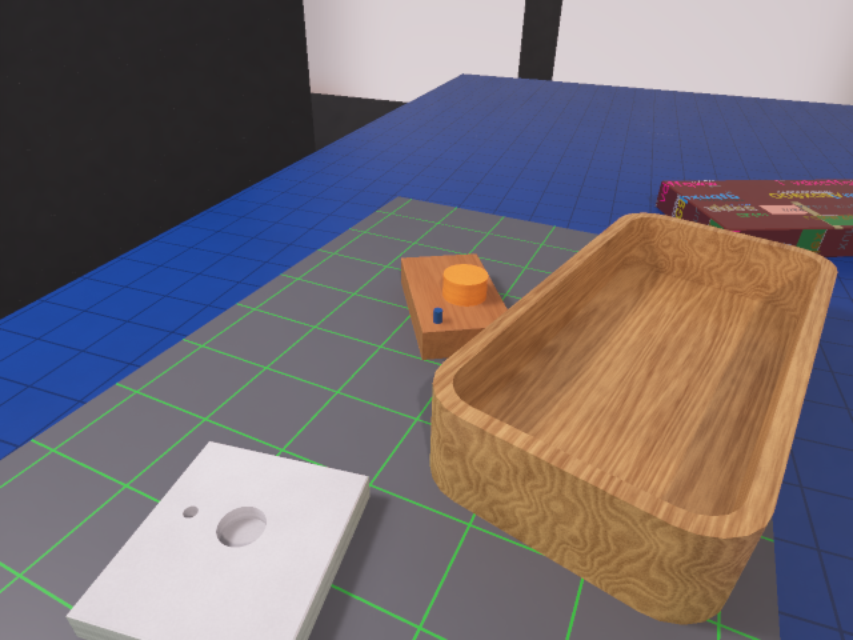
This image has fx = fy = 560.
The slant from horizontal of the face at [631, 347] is 0 degrees.
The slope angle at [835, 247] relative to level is 90 degrees.
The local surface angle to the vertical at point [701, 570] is 0 degrees.
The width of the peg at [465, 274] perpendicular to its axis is 22 mm.
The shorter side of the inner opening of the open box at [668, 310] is 89 mm.
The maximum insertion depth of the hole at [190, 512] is 5 mm.
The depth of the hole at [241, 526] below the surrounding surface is 6 mm.
